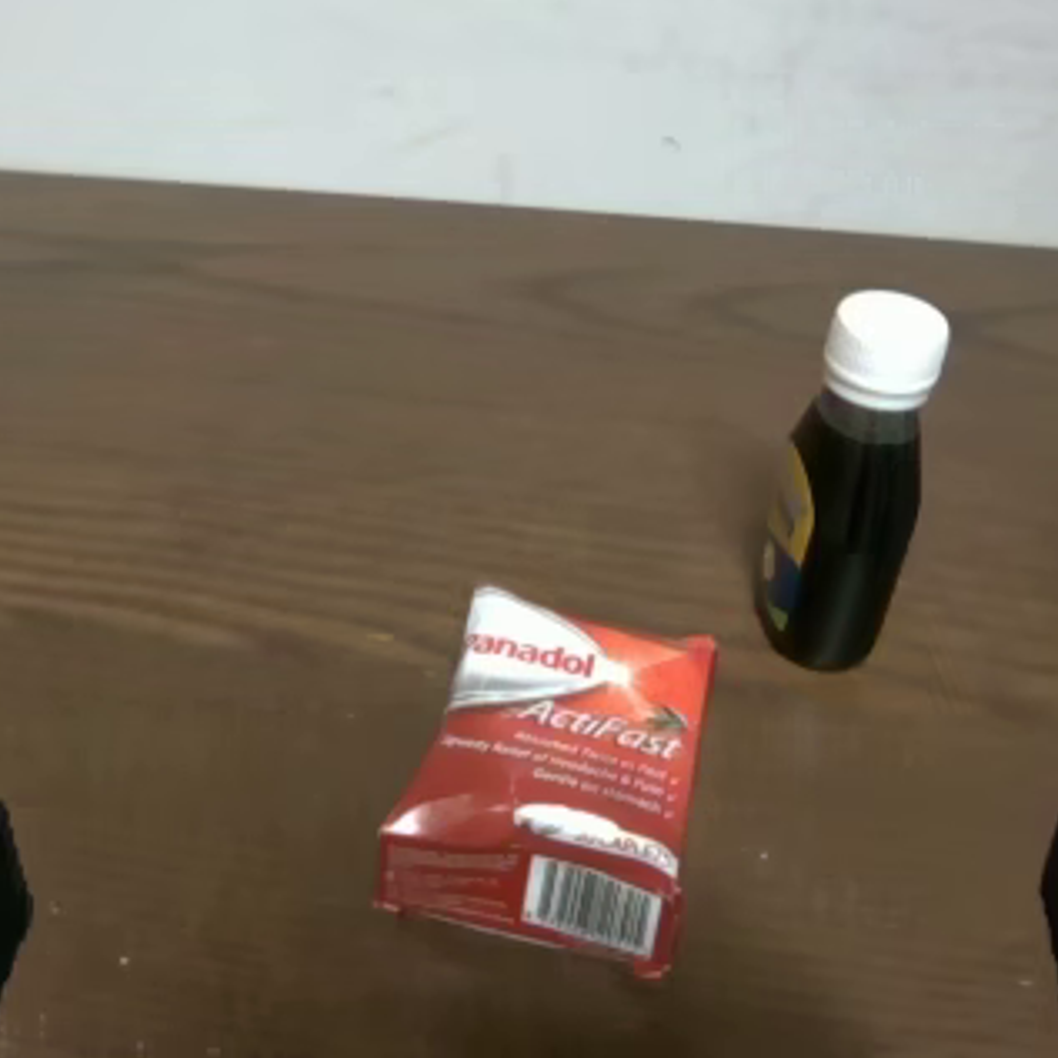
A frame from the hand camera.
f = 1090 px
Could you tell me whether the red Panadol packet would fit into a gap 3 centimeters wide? nope
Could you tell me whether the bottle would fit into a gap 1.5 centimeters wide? nope
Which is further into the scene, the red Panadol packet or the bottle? bottle
